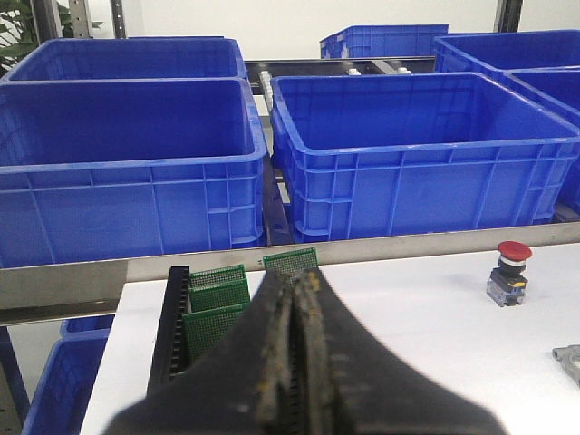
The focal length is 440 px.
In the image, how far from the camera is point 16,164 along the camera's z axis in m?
0.78

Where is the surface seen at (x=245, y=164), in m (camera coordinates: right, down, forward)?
(-0.058, -0.042, 0.562)

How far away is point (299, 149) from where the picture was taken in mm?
577

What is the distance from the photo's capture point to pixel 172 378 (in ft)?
1.14

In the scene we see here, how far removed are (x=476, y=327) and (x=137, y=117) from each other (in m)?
0.65

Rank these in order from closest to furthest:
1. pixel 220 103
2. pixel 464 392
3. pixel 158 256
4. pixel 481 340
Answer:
pixel 464 392, pixel 481 340, pixel 158 256, pixel 220 103

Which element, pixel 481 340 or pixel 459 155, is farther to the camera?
pixel 459 155

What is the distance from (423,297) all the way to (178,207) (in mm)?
339

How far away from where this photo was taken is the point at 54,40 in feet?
3.33

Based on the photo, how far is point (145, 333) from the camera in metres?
0.52

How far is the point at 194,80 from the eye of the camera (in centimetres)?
79.6

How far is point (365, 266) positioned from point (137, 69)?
74.5 centimetres

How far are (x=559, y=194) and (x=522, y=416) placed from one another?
0.47 m

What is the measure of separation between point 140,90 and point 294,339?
76.9 centimetres

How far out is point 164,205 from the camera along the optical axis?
1.904 feet

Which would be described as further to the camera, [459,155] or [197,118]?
[197,118]

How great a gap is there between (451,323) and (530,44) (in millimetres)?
964

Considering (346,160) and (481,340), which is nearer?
(481,340)

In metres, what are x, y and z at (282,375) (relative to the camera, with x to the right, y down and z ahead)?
(-0.002, 0.032, 0.080)

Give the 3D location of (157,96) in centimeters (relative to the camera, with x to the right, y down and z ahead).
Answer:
(-23.9, -18.1, 79.9)

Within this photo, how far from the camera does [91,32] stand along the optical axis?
4.854 ft

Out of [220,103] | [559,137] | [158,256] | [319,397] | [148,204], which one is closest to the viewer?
[319,397]

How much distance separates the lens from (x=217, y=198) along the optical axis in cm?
58.5
